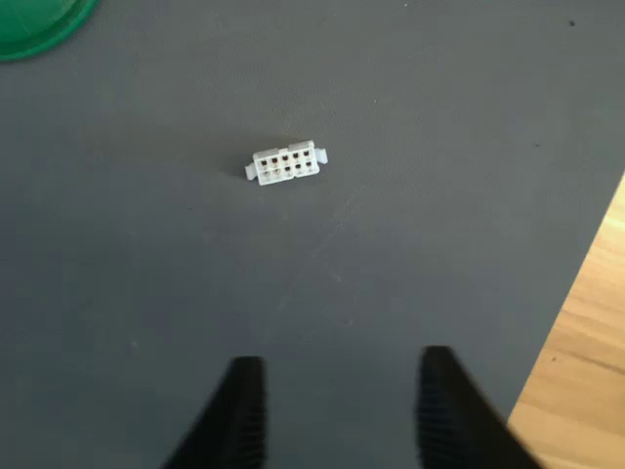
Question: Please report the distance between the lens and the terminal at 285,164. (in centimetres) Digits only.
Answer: 22.5

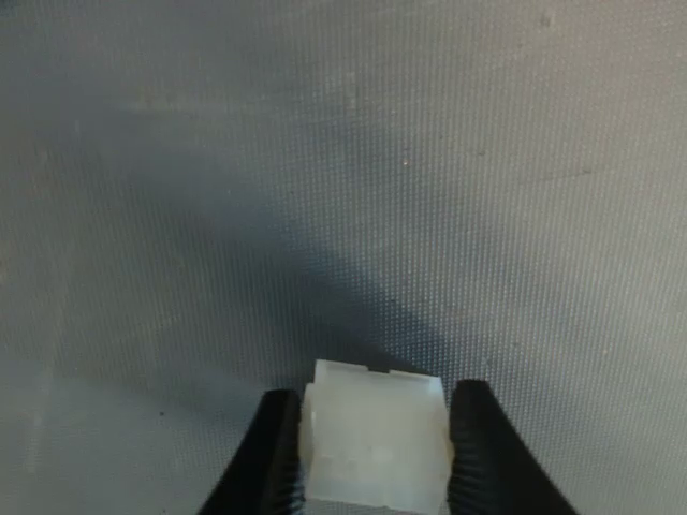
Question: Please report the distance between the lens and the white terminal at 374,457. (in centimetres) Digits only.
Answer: 10.9

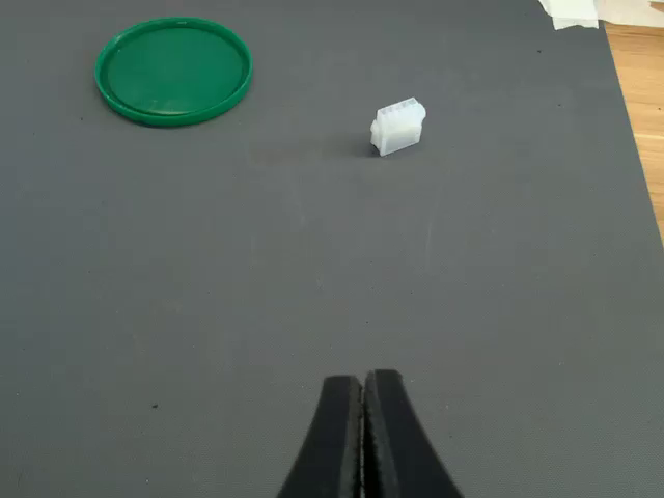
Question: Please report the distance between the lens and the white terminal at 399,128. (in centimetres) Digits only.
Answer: 33.3

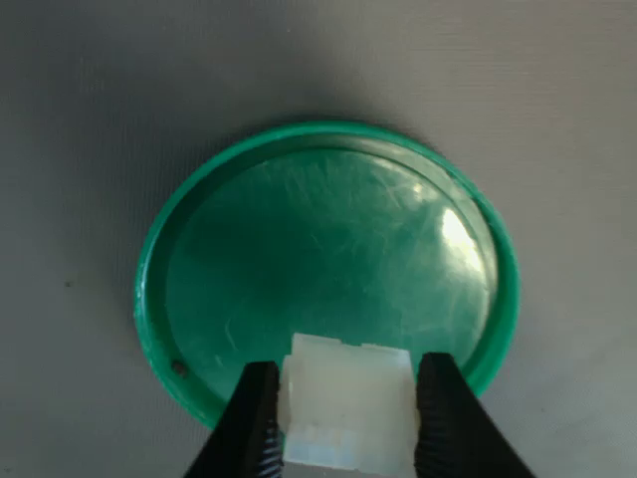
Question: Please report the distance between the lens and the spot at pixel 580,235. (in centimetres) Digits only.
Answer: 14.5

